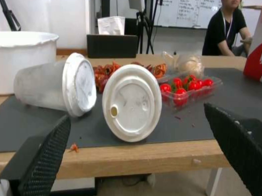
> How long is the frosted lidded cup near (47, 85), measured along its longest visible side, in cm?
roughly 15.6 cm
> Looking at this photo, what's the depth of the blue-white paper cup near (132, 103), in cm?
roughly 23.3 cm
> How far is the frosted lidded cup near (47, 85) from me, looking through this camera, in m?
roughly 0.282 m
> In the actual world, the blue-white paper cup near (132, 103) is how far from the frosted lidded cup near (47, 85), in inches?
roughly 6.1 in
